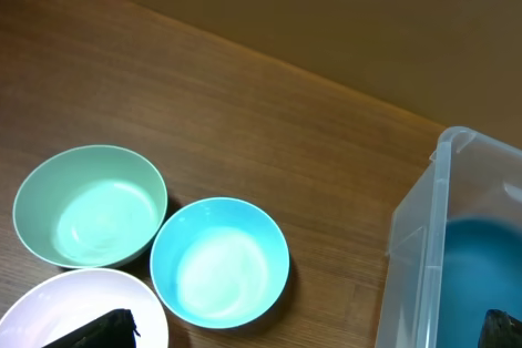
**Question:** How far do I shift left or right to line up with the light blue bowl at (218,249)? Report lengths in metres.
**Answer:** left by 0.093

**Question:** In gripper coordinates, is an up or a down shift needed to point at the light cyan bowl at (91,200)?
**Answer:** down

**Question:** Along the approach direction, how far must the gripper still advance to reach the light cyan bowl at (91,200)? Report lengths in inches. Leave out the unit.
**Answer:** 9.9

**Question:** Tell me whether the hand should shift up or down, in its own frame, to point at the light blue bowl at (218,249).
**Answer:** down

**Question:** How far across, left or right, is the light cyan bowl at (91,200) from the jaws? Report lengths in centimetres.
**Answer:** left by 21.9

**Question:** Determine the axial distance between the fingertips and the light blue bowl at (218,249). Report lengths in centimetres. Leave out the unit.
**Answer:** 23.5

